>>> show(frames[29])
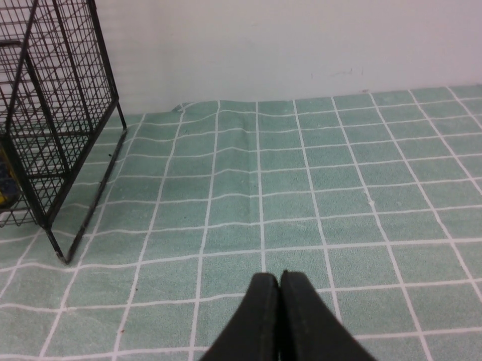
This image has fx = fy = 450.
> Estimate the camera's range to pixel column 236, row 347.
8 centimeters
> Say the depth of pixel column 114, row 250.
38 centimeters
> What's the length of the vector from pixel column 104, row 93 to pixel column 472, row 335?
43 centimeters
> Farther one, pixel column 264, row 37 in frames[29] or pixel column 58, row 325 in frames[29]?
Pixel column 264, row 37 in frames[29]
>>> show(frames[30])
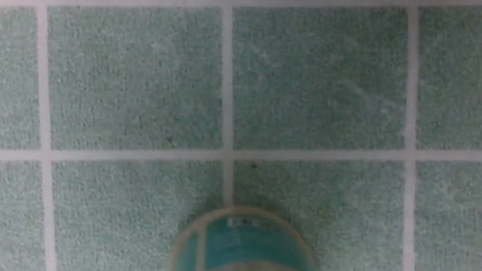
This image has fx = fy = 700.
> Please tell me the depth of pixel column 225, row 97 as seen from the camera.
19 centimeters
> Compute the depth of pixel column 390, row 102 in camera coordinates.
19 centimeters
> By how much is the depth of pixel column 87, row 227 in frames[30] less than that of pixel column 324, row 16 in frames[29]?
33 centimeters
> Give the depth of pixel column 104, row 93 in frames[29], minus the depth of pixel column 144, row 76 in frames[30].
33 centimeters
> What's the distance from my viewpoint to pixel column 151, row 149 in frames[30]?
19 centimeters
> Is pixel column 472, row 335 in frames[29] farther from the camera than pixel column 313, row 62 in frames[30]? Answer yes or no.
Yes
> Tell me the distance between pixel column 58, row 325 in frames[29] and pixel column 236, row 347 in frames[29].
28 centimeters
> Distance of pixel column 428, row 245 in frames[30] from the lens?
20 centimeters
